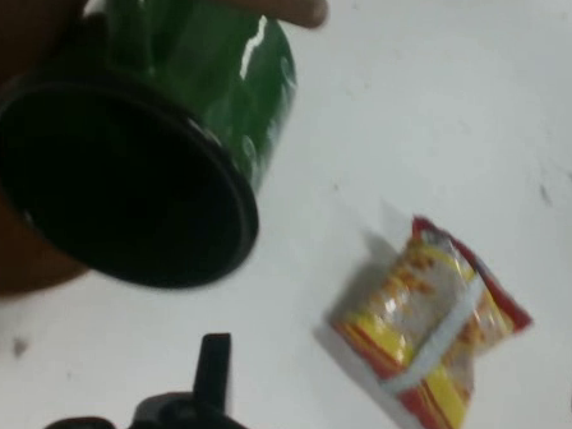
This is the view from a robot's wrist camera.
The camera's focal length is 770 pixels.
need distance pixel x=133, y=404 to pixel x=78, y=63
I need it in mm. About 155 mm, straight-line.
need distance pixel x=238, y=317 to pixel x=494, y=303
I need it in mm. About 137 mm, straight-line.
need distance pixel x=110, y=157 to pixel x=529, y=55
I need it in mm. About 389 mm, straight-line.
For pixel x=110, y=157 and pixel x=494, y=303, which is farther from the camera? Pixel x=494, y=303 sits farther back.
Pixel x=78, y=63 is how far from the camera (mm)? 217 mm.
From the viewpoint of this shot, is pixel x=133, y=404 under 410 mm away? yes
